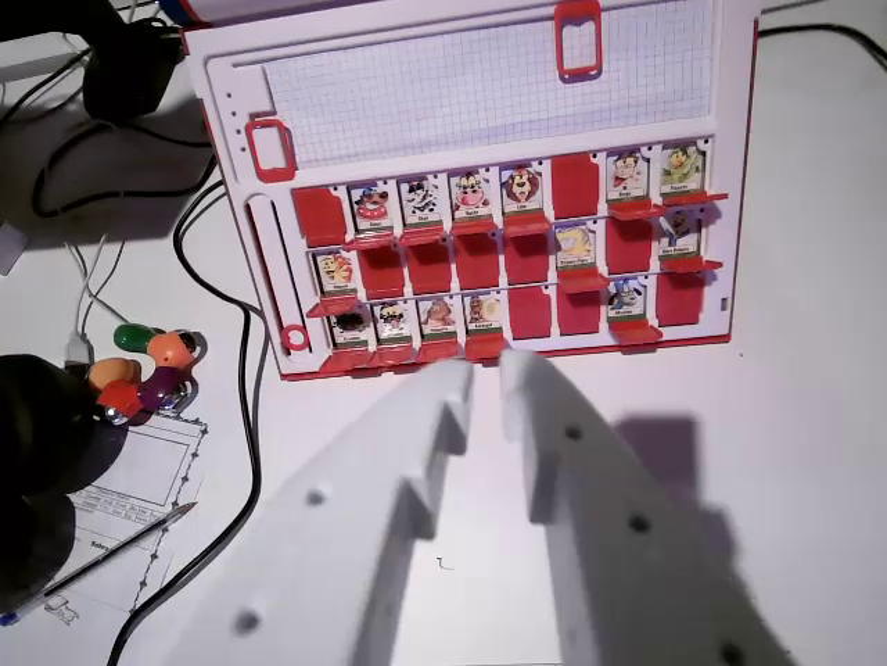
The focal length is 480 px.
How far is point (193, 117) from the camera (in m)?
0.47
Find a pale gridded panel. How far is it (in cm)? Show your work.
Location: (470, 78)
Edge pixels: (279, 114), (712, 55)
Apparent span = sqrt((712 - 279)**2 + (114 - 55)**2) = 437 px
Actual span ~ 24.3 cm
Depth = focal length * actual span / apparent span = 480 * 24.3 / 437 = 26.7 cm
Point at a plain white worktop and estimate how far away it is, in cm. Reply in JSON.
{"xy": [818, 416], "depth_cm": 29.7}
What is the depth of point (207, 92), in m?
0.28
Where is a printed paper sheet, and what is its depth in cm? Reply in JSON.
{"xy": [132, 480], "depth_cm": 33.5}
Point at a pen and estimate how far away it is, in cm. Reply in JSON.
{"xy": [117, 548], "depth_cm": 31.8}
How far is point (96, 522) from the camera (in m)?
0.33
